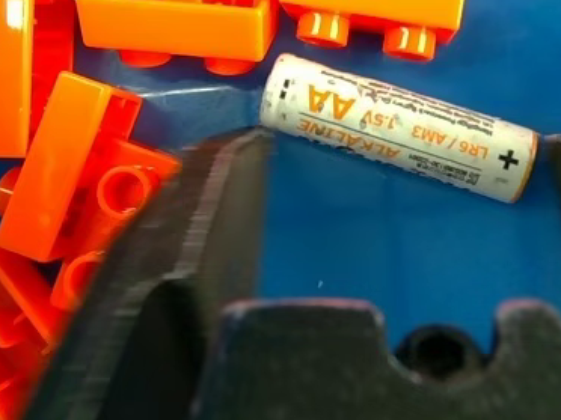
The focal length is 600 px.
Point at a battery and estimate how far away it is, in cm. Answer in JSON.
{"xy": [377, 121], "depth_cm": 9.7}
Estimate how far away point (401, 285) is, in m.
0.105
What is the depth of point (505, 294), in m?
0.105
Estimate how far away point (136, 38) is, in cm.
9.4
